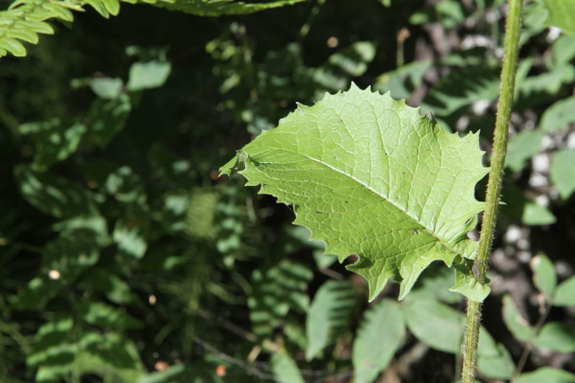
Between the out-of-focus leaf near (53, 193) and the leaf midrib near (364, 186), the distance is 235 millimeters.
